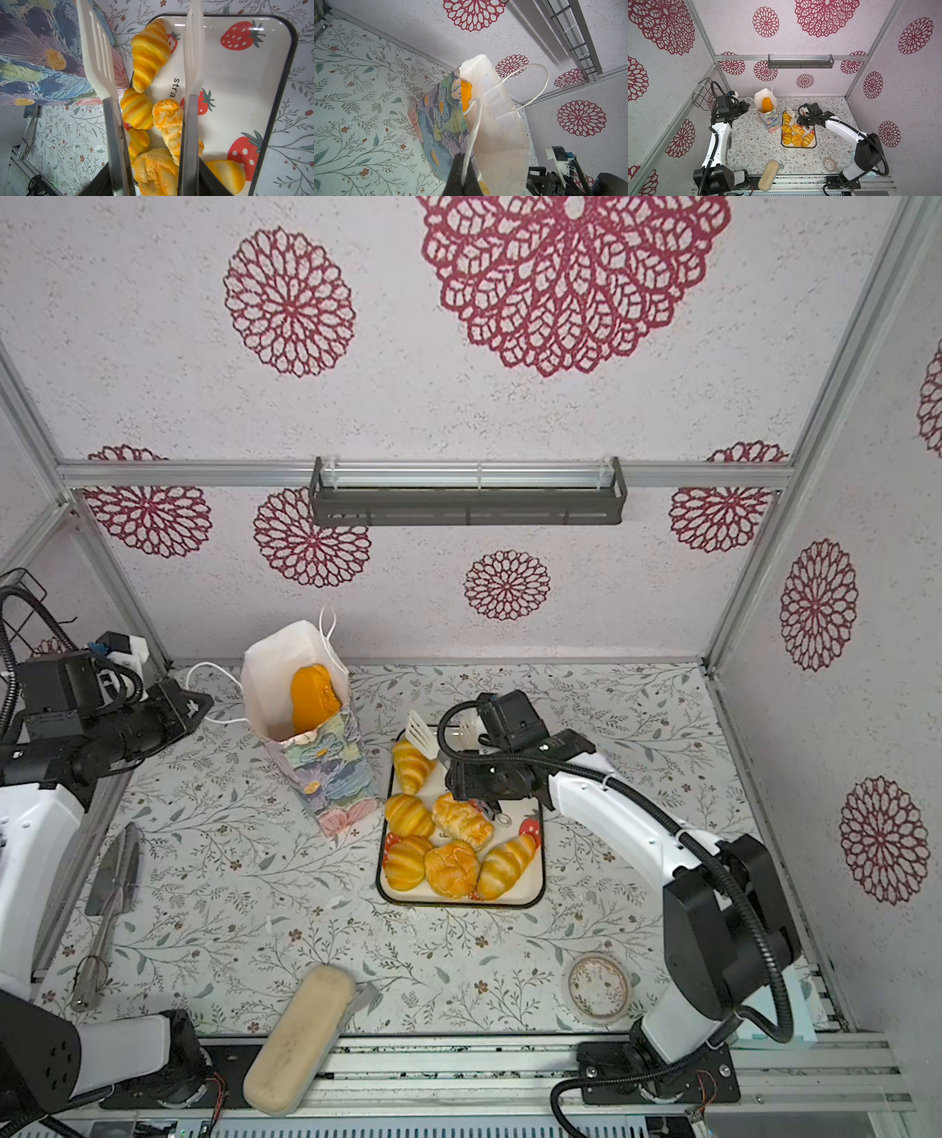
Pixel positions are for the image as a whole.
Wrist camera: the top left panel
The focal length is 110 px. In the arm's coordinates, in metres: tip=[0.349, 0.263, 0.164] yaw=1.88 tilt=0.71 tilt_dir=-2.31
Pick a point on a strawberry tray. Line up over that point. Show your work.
Strawberry tray: pixel (254, 85)
Spot straight below the gripper: (178, 134)
Error right in the image ≈ 0.125 m
Error up in the image ≈ 0.078 m
Image right, in the arm's axes = (cos(yaw), sin(yaw)) = (cos(1.88), sin(1.88)) = (-0.304, 0.953)
Image up, in the arm's axes = (-sin(yaw), cos(yaw)) = (-0.953, -0.304)
Move = error right · image right + error up · image up = 0.125 · (-0.304, 0.953) + 0.078 · (-0.953, -0.304) = (-0.112, 0.095) m
Target = tip + move = (0.349, 0.263) + (-0.112, 0.095) = (0.237, 0.358) m
Distance to move = √((-0.112)² + 0.095²) = 0.147 m
Lined up before the move (within 0.02 m)? 0.147 ≥ 0.02, so no
